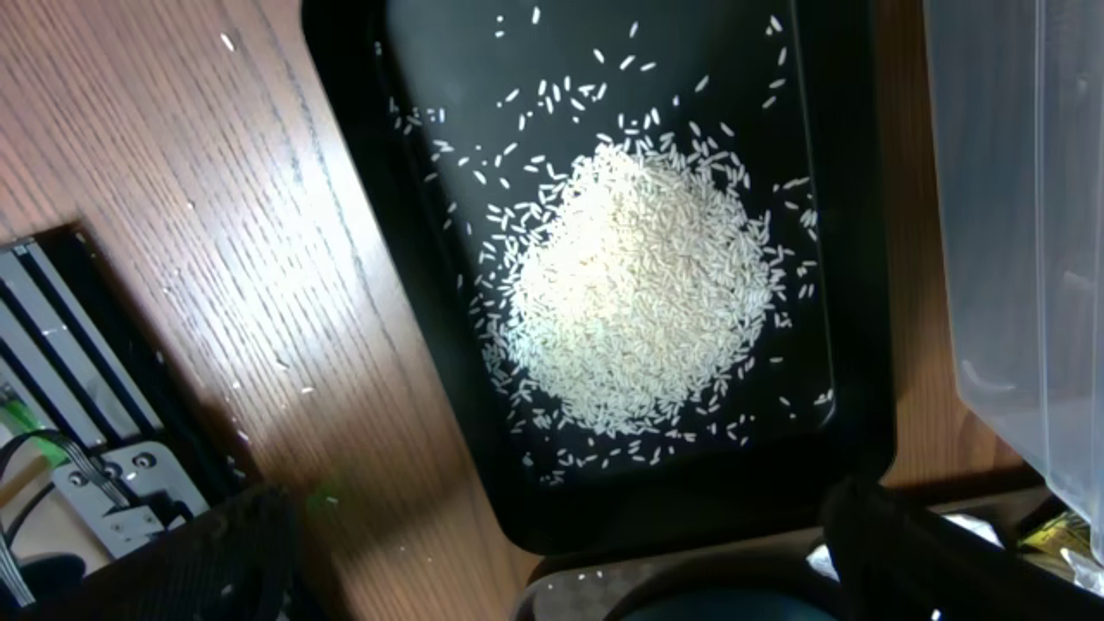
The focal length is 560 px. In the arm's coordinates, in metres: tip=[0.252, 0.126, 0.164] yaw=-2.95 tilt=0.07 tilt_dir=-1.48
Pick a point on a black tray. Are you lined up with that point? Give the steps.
Black tray: at (416, 54)
Spot straight below the gripper: (551, 243)
Offset right in the picture: about -0.055 m
Offset up in the picture: about 0.079 m
Picture right, in the arm's axes = (cos(yaw), sin(yaw)) = (cos(-2.95), sin(-2.95)) = (-0.982, -0.190)
Picture up, in the arm's axes = (-sin(yaw), cos(yaw)) = (0.190, -0.982)
Move = offset right * picture right + offset up * picture up = -0.055 * (-0.982, -0.190) + 0.079 * (0.190, -0.982) = (0.069, -0.067) m
New position = tip + move = (0.252, 0.126) + (0.069, -0.067) = (0.321, 0.059) m
Length of the move = sqrt(0.069^2 + (-0.067)^2) = 0.096 m
Lined up (within 0.02 m)? 0.096 >= 0.02, so no
